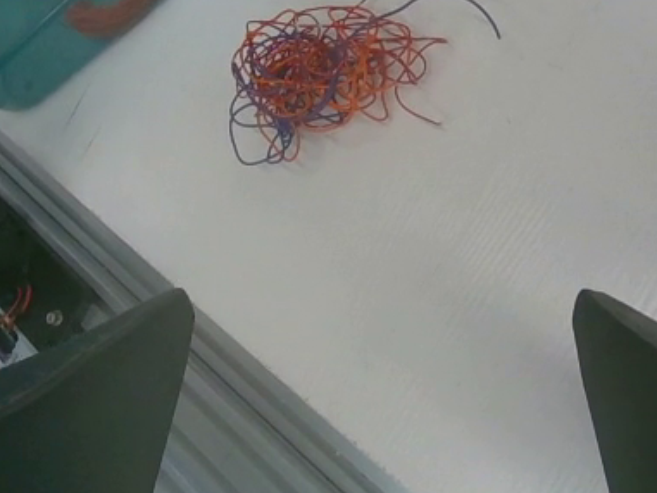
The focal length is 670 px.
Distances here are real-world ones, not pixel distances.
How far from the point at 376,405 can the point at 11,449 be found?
362 millimetres

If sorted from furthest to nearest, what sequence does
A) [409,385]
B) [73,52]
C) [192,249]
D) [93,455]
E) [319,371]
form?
1. [73,52]
2. [192,249]
3. [319,371]
4. [409,385]
5. [93,455]

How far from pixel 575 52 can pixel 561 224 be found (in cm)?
11.1

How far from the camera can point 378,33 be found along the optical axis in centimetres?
47.6

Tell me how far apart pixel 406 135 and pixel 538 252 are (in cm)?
12.3

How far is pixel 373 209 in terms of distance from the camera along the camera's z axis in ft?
1.498

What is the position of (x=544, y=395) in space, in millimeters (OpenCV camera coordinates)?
(126, 86, 379)

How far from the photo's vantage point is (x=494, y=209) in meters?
0.413

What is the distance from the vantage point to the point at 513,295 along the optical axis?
1.307 feet

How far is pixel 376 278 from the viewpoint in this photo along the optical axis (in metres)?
0.446

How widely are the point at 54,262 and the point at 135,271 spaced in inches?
3.27

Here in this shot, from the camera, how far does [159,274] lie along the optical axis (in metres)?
0.545

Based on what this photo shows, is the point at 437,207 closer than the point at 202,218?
Yes

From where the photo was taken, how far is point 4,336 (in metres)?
0.632

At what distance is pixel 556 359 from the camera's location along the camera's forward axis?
0.379m

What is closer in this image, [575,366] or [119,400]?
[119,400]

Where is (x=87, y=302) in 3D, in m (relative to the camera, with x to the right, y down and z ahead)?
(-0.196, 0.045, 0.572)

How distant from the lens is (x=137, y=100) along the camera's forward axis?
0.595 m

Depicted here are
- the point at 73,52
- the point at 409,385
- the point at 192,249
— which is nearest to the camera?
the point at 409,385

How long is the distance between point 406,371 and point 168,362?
30.3cm

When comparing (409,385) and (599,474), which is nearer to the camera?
(599,474)

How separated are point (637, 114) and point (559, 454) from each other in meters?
0.202

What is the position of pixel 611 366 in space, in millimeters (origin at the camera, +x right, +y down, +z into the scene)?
(54, 23, 123)
